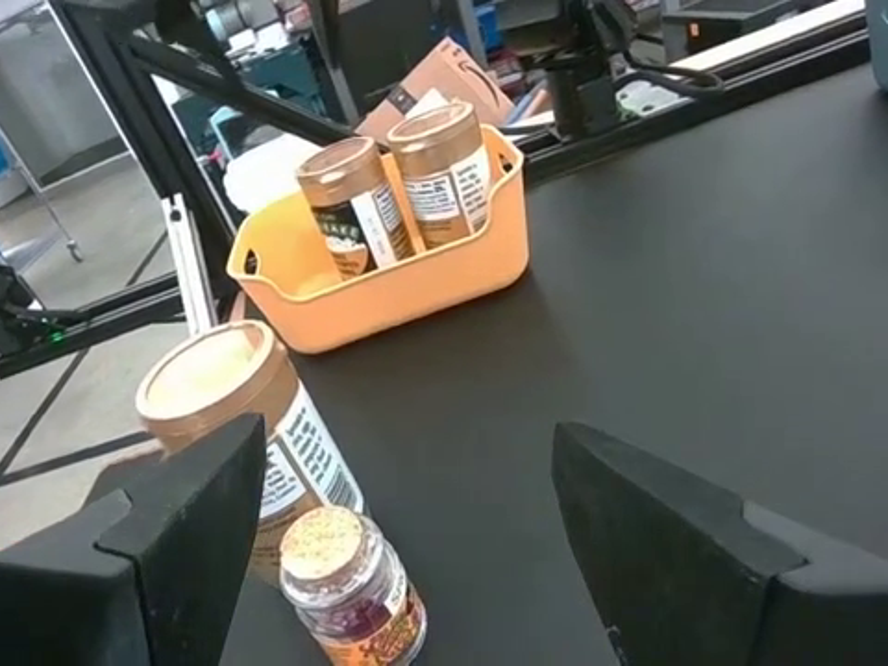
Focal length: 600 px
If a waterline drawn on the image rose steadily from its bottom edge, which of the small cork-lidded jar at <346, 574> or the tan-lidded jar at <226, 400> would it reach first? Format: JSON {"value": "the small cork-lidded jar"}
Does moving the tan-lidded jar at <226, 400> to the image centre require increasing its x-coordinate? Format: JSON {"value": "yes"}
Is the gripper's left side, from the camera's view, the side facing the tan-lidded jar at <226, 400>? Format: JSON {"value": "yes"}
